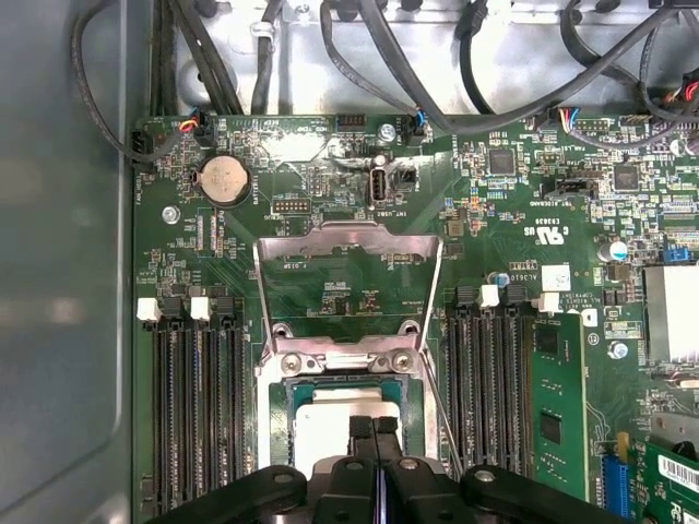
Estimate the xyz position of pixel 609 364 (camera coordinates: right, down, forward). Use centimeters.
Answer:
(11.7, 4.3, 19.1)

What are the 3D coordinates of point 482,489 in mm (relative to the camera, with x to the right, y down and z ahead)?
(31, 52, 100)

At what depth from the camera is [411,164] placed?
0.632 ft

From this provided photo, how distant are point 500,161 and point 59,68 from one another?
0.566ft

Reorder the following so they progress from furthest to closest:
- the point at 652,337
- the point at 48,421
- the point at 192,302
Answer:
the point at 652,337, the point at 192,302, the point at 48,421

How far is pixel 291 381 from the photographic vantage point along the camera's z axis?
0.179 m

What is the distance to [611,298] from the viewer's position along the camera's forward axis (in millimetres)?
191

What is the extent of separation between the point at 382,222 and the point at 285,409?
8.9 cm

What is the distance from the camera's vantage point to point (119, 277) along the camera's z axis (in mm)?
177

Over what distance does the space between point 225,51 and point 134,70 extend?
4.4cm

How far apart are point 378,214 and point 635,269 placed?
11.9 cm

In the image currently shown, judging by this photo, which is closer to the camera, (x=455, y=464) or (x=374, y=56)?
(x=455, y=464)

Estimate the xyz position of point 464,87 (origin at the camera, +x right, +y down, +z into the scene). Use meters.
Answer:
(0.056, -0.085, 0.204)

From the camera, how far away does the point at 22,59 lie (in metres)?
0.123

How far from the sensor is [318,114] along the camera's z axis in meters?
0.206

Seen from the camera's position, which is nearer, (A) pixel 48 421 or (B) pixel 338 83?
(A) pixel 48 421

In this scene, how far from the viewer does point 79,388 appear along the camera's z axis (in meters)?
0.148

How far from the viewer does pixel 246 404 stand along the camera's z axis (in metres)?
0.181

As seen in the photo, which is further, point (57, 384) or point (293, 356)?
point (293, 356)

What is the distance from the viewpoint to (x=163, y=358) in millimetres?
180

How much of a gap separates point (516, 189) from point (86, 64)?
0.179 meters

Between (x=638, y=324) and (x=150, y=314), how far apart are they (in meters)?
0.208

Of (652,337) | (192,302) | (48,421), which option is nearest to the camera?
(48,421)
